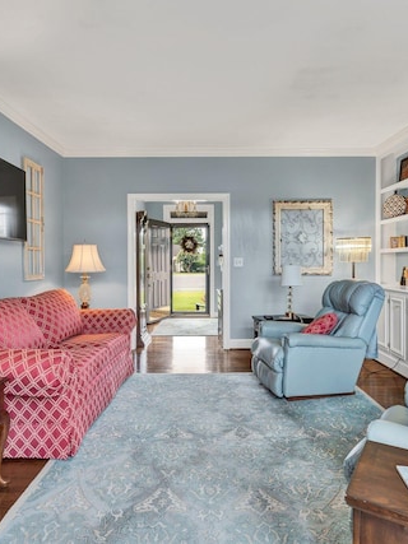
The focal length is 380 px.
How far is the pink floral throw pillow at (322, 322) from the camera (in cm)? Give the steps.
Edge pixels: (303, 333), (336, 314)
Physical size ~ 35.2 cm
Apparent size = sqrt((336 - 303)**2 + (333 - 314)**2) = 38 px
Depth = focal length * physical size / apparent size = 380 * 35.2 / 38 = 352.0 cm
